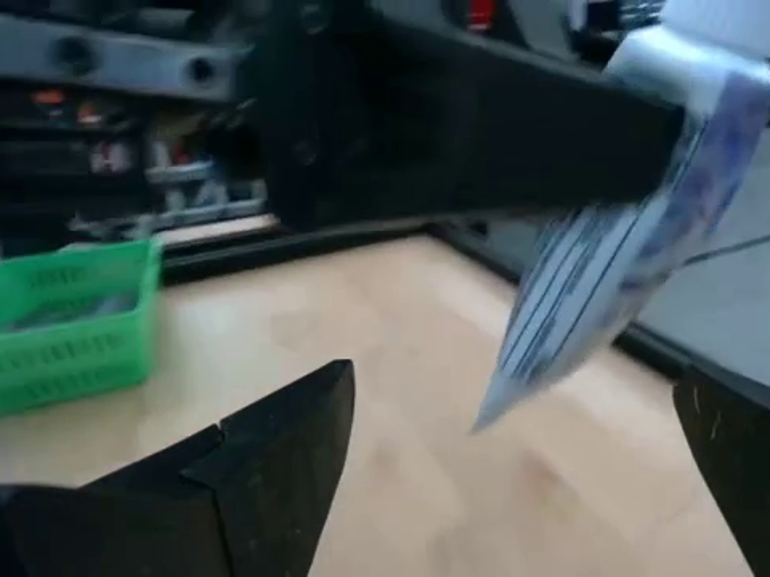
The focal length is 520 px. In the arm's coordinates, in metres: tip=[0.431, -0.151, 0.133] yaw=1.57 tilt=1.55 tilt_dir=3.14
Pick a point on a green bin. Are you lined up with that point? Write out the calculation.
Green bin: at (31, 367)
Going straight down, the gripper lands at: (515, 380)
Error right in the picture ≈ -0.278 m
Error up in the picture ≈ 0.181 m
Picture right, in the arm's axes = (cos(yaw), sin(yaw)) = (cos(1.57), sin(1.57)) = (0.001, 1.000)
Picture up, in the arm's axes = (-sin(yaw), cos(yaw)) = (-1.000, 0.001)
Move = error right · picture right + error up · picture up = -0.278 · (0.001, 1.000) + 0.181 · (-1.000, 0.001) = (-0.181, -0.278) m
Target = tip + move = (0.431, -0.151) + (-0.181, -0.278) = (0.250, -0.429) m
Distance to move = √((-0.181)² + (-0.278)²) = 0.332 m
Lined up (within 0.02 m)? 0.332 ≥ 0.02, so no
